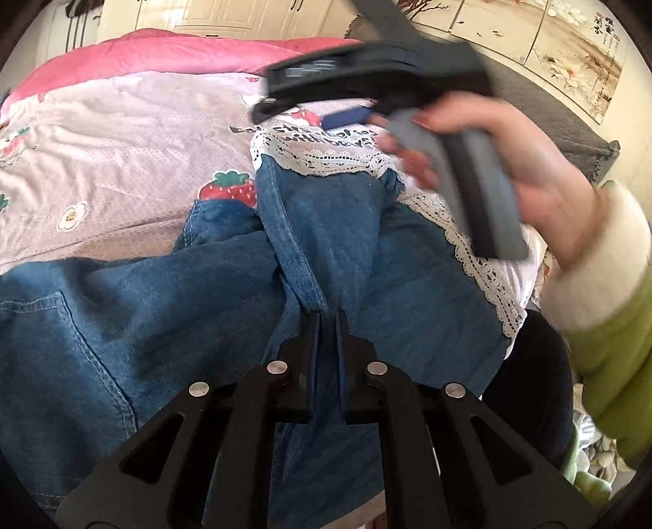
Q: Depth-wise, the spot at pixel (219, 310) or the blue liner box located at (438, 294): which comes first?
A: No blue liner box visible.
Q: How far does the camera sit from the spot at pixel (265, 248)? Use cm.
A: Around 14.2 centimetres.
Q: blue denim pants visible?
A: Yes.
